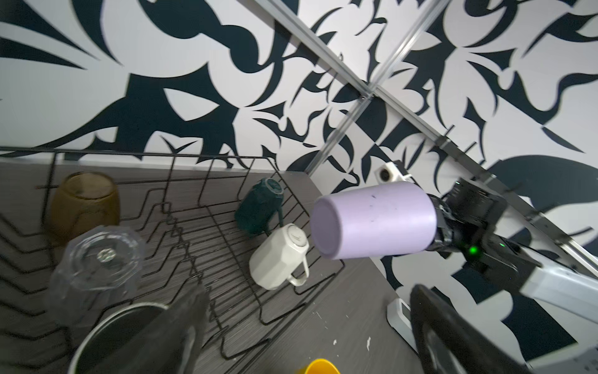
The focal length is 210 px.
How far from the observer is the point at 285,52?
0.54m

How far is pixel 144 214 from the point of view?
394mm

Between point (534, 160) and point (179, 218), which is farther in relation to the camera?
point (534, 160)

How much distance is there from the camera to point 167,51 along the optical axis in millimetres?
387

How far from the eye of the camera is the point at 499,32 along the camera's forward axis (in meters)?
0.64

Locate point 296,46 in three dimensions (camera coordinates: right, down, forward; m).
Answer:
(-0.026, -0.320, 0.541)

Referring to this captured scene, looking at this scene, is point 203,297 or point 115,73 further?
point 115,73

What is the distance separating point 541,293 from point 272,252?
0.42 metres

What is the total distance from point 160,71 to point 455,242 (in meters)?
0.60

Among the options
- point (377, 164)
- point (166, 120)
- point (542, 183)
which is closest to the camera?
point (166, 120)

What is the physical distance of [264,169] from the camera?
801 millimetres

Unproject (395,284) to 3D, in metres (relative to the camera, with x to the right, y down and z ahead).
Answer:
(0.345, 0.383, 0.811)

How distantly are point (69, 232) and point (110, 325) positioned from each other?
0.16 meters

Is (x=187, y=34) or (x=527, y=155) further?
(x=527, y=155)

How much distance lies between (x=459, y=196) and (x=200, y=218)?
1.611 feet

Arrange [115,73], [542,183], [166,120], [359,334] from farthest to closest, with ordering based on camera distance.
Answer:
[542,183] > [359,334] > [166,120] > [115,73]

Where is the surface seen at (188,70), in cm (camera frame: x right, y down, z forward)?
(-24.3, -20.8, 42.9)

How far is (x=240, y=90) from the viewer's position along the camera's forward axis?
0.53 m

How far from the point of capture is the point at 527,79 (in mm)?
601

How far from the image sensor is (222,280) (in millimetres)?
397

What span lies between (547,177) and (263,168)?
2.817 ft

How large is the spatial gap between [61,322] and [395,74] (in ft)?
3.29

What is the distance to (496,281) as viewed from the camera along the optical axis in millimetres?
314
